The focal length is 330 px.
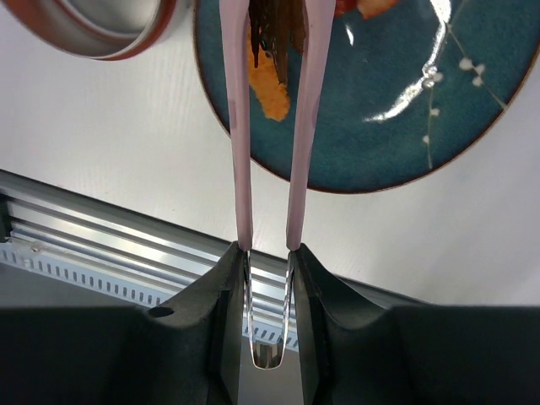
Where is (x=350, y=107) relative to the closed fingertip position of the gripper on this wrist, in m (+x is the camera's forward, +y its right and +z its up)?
(0.099, 0.060, 0.094)

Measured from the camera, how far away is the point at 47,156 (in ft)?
1.046

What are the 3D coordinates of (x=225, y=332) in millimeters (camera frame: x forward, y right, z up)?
(78, -11, -30)

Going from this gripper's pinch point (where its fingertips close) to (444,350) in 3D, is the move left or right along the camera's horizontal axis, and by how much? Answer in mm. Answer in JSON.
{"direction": "right", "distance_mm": 18}

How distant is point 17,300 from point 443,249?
1.820 feet

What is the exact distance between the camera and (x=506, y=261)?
1.060ft

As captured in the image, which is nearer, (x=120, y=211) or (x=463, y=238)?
(x=463, y=238)

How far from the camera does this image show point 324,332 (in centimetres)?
6.3

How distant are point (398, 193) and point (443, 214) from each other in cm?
4.9

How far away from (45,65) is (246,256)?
25.7 cm

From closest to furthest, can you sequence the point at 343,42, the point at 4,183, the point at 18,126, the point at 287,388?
the point at 343,42, the point at 18,126, the point at 4,183, the point at 287,388

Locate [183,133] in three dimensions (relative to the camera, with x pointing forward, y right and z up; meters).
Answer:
(0.287, -0.078, 0.063)

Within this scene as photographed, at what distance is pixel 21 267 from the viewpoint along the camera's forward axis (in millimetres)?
415

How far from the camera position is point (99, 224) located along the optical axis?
1.183ft

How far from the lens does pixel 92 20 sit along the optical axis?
23.4 centimetres

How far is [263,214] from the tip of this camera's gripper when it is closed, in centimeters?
17.7

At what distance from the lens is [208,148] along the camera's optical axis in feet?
0.959

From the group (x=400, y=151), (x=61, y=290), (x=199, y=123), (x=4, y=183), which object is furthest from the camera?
(x=61, y=290)

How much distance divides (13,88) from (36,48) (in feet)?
0.158

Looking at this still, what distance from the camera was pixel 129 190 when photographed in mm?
329

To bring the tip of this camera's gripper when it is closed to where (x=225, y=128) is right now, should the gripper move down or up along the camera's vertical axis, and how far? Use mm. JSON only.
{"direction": "up", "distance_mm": 77}

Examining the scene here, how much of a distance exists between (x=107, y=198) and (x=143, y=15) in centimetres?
18.5

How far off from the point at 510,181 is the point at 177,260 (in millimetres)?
336

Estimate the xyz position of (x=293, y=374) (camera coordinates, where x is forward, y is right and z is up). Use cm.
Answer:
(47.5, 2.9, -24.3)

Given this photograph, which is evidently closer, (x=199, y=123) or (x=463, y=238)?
(x=199, y=123)

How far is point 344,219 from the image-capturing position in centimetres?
31.8

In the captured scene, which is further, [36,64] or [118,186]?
[118,186]
